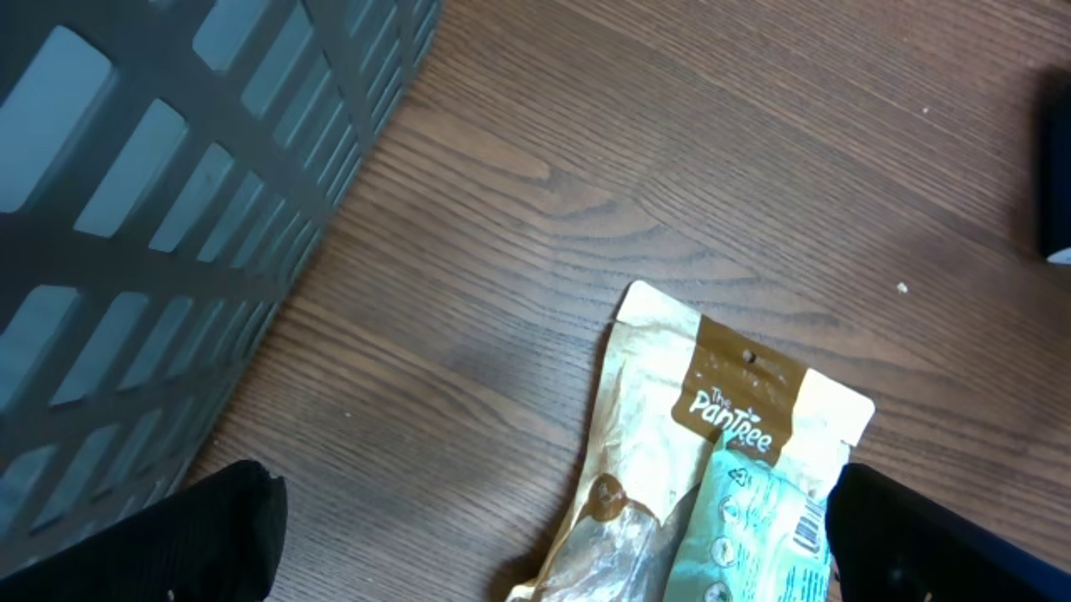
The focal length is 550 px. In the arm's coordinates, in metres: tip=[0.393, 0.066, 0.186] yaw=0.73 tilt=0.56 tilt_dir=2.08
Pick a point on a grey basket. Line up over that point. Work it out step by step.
Grey basket: pixel (194, 109)
Going straight down, the gripper lands at: (486, 398)
Gap right in the image: about -0.069 m
Gap up in the image: about 0.074 m
Image right, in the arm's axes = (cos(yaw), sin(yaw)) = (cos(0.73), sin(0.73)) = (0.745, 0.667)
Image up, in the arm's axes = (-sin(yaw), cos(yaw)) = (-0.667, 0.745)
Move = gap right * image right + gap up * image up = -0.069 * (0.745, 0.667) + 0.074 * (-0.667, 0.745) = (-0.101, 0.009) m
New position = tip + move = (0.393, 0.066) + (-0.101, 0.009) = (0.292, 0.075) m
Length of the move = sqrt((-0.101)^2 + 0.009^2) = 0.101 m
Lined up to begin with (within 0.02 m)? 0.101 >= 0.02, so no
